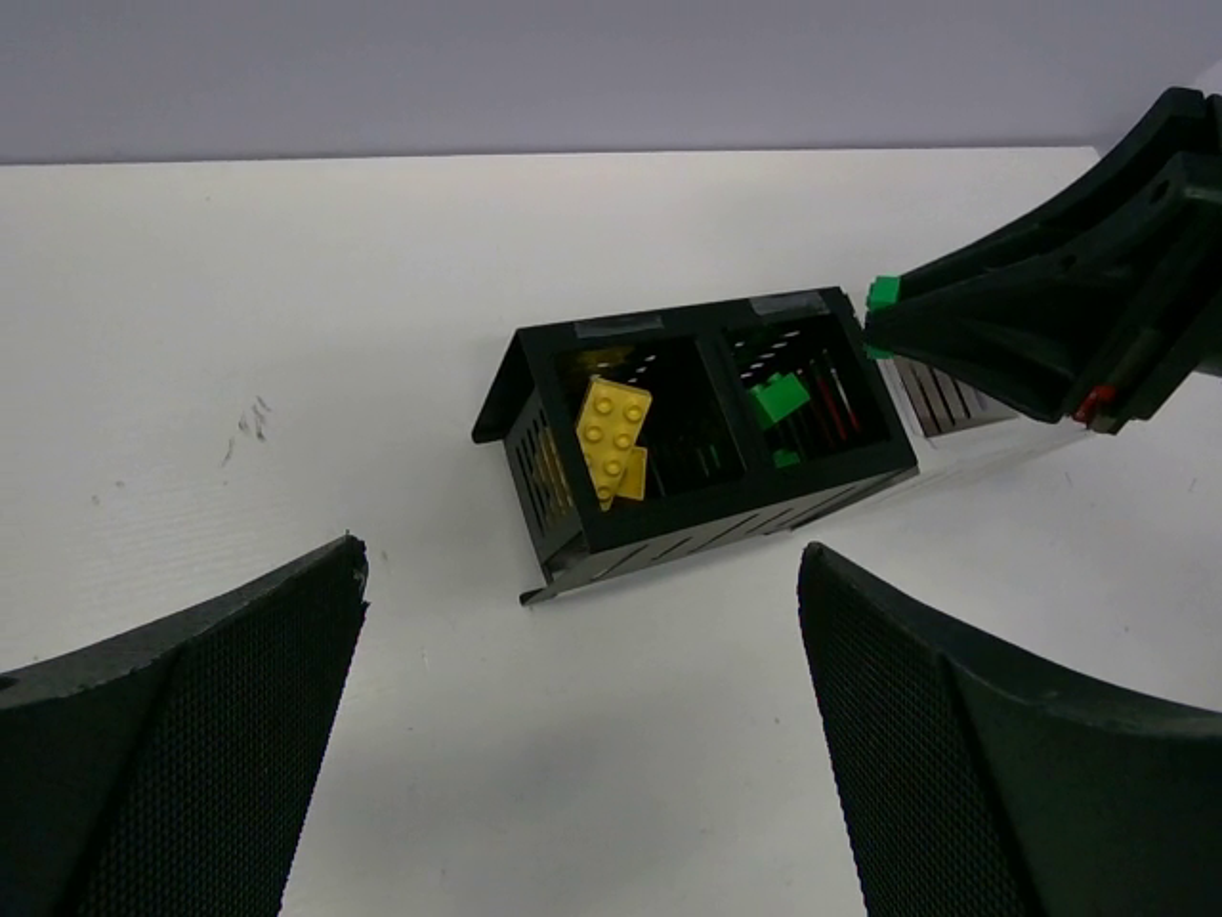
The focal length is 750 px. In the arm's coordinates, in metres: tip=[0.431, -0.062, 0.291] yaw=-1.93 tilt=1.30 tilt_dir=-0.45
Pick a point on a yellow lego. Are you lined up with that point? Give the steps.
Yellow lego: pixel (613, 438)
Spot straight below the gripper: (432, 694)
Gap right in the image: about 0.069 m
Gap up in the image: about 0.120 m
Image right, in the arm's axes = (cos(yaw), sin(yaw)) = (cos(-1.93), sin(-1.93)) = (-0.352, -0.936)
Image up, in the arm's axes = (-sin(yaw), cos(yaw)) = (0.936, -0.352)
Move = gap right * image right + gap up * image up = 0.069 * (-0.352, -0.936) + 0.120 * (0.936, -0.352) = (0.088, -0.107) m
New position = tip + move = (0.431, -0.062) + (0.088, -0.107) = (0.519, -0.169) m
Length of the move = sqrt(0.088^2 + (-0.107)^2) = 0.139 m
Lined up (within 0.02 m)? 0.139 >= 0.02, so no
